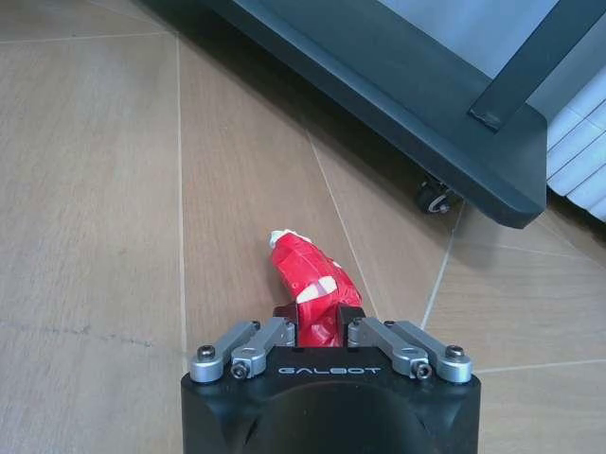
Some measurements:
Comparing the floor at pixel (95,190) with pixel (280,144), the nearer to the camera is the floor at pixel (95,190).
Comparing pixel (514,69) with pixel (342,82), the nearer to the camera is pixel (342,82).
Comparing pixel (82,37) with pixel (206,183), the nearer to the camera is pixel (206,183).
Comparing pixel (70,350) with pixel (557,323), the nearer to the camera is pixel (70,350).
